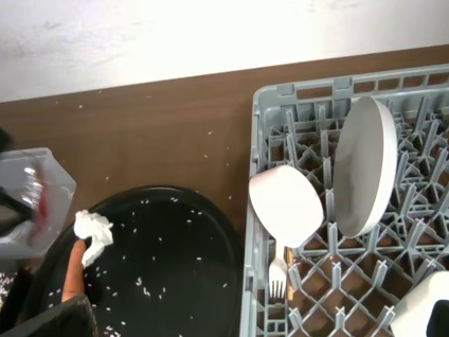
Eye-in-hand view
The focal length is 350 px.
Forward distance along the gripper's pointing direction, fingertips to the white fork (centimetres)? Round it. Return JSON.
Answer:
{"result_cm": 33}
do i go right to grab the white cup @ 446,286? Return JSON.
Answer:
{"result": true}
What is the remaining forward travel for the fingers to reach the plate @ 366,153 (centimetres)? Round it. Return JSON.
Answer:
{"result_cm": 34}
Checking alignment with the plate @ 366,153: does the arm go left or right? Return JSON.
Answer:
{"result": "right"}
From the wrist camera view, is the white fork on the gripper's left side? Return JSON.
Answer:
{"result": false}
